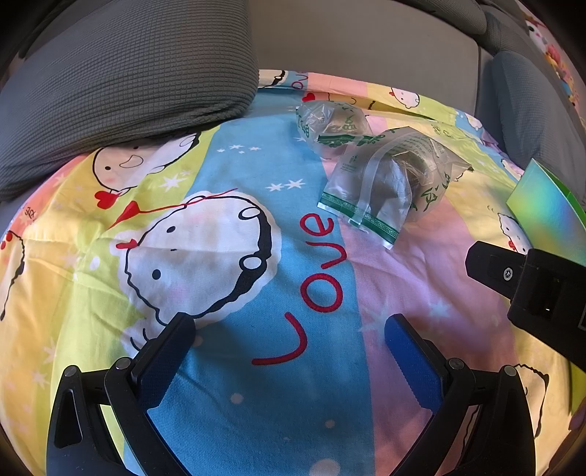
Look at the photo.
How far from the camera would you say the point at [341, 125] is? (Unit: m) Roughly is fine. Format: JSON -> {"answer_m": 0.17}
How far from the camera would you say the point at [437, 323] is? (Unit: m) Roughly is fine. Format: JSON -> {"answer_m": 0.10}
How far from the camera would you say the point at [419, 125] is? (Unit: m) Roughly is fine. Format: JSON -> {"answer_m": 0.31}
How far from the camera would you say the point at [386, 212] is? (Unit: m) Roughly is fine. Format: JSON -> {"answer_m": 0.12}
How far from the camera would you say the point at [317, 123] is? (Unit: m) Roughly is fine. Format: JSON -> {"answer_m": 0.18}
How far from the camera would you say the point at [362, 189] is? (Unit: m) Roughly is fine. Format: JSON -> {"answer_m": 0.13}
